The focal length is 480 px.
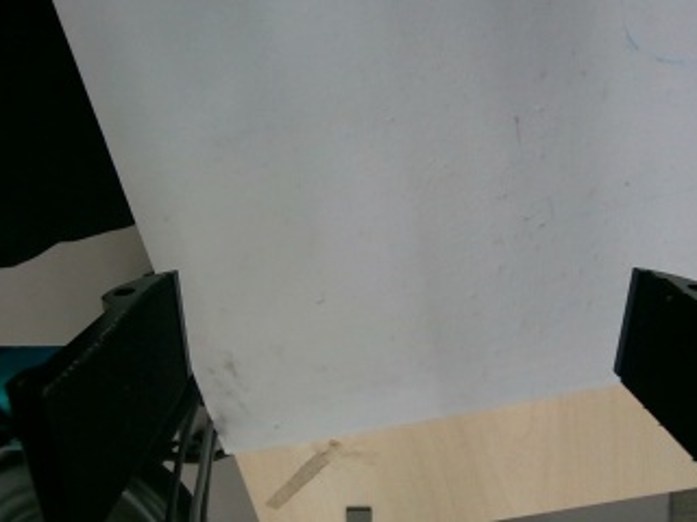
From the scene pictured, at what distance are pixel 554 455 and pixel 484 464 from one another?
0.174 feet

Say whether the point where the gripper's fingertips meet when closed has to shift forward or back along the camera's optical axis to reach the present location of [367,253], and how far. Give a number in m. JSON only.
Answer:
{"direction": "forward", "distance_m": 0.184}

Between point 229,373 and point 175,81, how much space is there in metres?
0.189

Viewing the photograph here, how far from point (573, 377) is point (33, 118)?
1.451 feet

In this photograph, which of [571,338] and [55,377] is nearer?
[55,377]

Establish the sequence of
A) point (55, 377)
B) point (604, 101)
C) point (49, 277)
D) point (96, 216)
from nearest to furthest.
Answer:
point (55, 377)
point (604, 101)
point (96, 216)
point (49, 277)

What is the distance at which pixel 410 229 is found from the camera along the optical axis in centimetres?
29.1

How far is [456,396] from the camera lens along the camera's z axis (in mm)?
325

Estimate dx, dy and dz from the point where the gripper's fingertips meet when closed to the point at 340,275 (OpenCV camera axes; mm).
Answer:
(-14, 3, 189)

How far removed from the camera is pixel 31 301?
3.540 ft

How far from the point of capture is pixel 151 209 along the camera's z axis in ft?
0.962

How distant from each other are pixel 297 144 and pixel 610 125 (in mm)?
181

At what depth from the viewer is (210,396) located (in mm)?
332

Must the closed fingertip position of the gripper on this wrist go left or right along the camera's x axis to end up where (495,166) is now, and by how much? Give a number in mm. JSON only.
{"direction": "right", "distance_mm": 77}

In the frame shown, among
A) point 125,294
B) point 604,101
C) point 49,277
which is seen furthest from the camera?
point 49,277

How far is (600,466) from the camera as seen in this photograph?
36.2 cm

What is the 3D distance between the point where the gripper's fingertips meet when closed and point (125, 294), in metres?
0.056

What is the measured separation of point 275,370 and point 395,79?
0.201 metres

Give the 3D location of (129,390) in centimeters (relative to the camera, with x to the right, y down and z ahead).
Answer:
(-3.6, 2.2, 7.9)

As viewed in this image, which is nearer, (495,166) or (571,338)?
(495,166)

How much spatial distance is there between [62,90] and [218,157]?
0.593 feet

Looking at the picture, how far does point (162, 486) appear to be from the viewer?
1.930ft

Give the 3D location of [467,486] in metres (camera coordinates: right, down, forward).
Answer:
(0.093, 0.177, 0.370)

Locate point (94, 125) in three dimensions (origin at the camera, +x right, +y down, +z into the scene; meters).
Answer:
(-0.205, -0.110, 0.381)

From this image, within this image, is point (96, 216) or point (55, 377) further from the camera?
point (96, 216)

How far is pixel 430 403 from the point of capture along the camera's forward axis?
32.7 cm

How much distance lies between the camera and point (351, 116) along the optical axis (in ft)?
0.894
